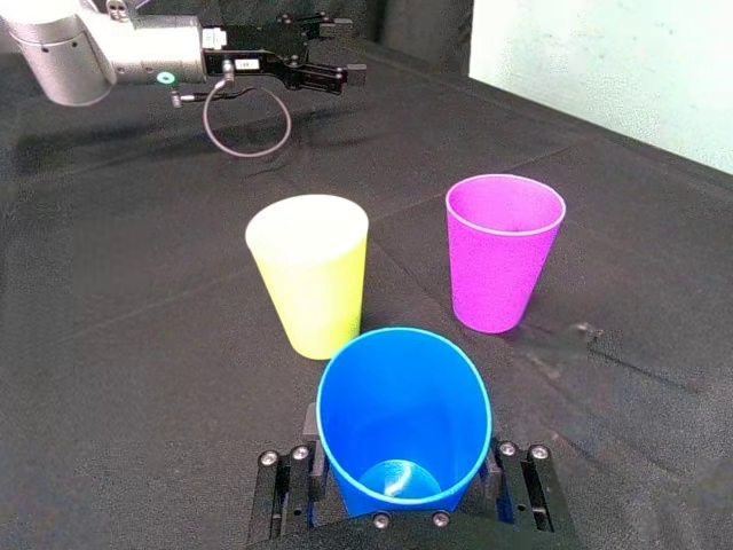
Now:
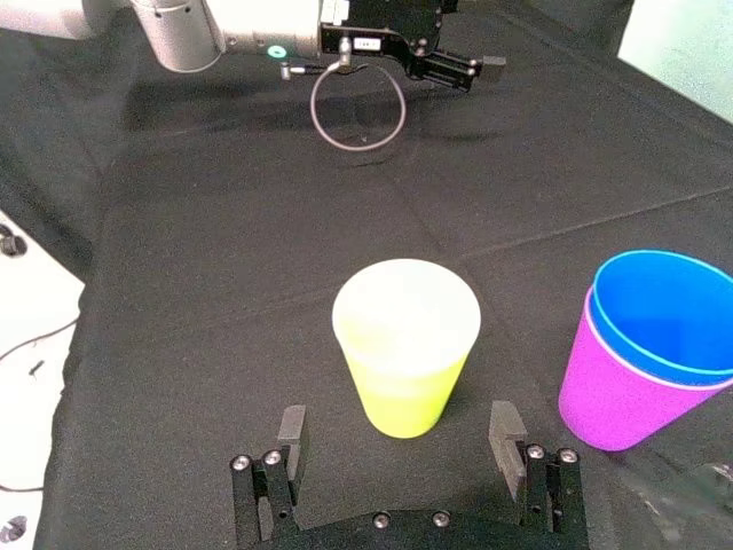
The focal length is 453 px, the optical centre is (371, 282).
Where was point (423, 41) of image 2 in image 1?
[294, 57]
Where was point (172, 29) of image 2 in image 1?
[60, 63]
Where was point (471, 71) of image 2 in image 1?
[338, 76]
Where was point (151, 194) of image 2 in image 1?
[55, 221]
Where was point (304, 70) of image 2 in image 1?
[193, 97]
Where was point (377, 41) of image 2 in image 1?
[255, 61]
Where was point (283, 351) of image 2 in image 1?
[208, 318]
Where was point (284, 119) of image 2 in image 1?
[182, 149]
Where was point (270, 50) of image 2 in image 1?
[159, 77]
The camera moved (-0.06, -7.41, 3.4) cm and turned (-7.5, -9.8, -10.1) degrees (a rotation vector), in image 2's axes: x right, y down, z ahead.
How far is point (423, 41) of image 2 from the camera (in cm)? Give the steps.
In image 1: (294, 57)
Lens distortion: small
Without the rotation = (294, 57) rotated by (7.5, 9.8, 10.1) degrees = (418, -24)
Shift in y = -24 - 41 = -65 px
Pixels from centre = -24 - 282 = -306 px
Depth = (focal length × move down - pixels from centre × move ahead) / shift = (453 × (-7.41) - (-306) × 3.4) / (-65) = (-3356.73 - (-1040.4)) / (-65) = -2316.33 / (-65) = 35.6 cm
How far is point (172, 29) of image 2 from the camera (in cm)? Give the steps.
In image 1: (60, 63)
Lens distortion: small
Without the rotation = (60, 63) rotated by (7.5, 9.8, 10.1) degrees = (189, -36)
Shift in y = -36 - 29 = -65 px
Pixels from centre = -36 - 282 = -318 px
Depth = (focal length × move down - pixels from centre × move ahead) / shift = (453 × (-7.41) - (-318) × 3.4) / (-65) = (-3356.73 - (-1081.2)) / (-65) = -2275.53 / (-65) = 35.0 cm
